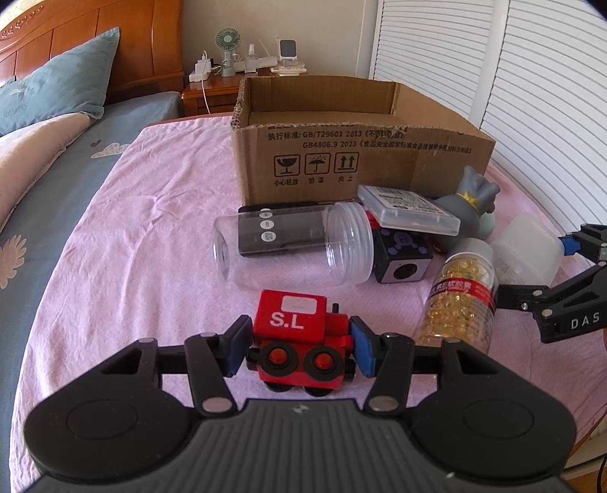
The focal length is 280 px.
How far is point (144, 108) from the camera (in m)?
0.717
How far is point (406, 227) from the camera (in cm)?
16.1
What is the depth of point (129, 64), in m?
0.753
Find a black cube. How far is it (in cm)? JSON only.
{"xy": [402, 258], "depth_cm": 17.5}
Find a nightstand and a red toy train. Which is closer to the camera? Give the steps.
Nightstand: at (213, 91), depth ~ 77.5 cm
Red toy train: at (300, 338), depth ~ 12.6 cm
Compare the depths: 12.6 < 77.5
Closer: red toy train
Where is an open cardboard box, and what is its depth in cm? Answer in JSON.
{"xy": [342, 152], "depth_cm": 21.0}
